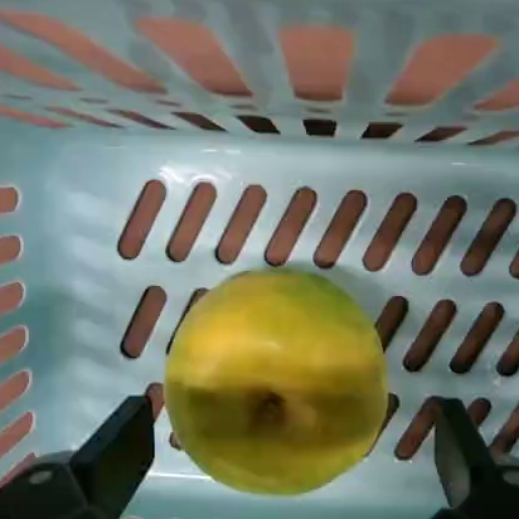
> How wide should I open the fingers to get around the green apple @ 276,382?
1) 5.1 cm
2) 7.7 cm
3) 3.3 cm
2) 7.7 cm
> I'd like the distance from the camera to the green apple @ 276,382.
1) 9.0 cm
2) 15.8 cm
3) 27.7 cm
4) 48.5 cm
2) 15.8 cm
